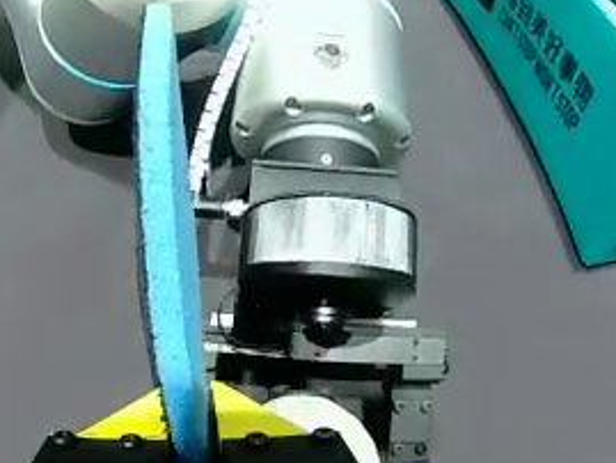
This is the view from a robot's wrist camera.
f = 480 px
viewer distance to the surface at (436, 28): 45.1 centimetres
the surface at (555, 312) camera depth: 29.9 centimetres
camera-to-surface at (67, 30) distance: 22.8 centimetres
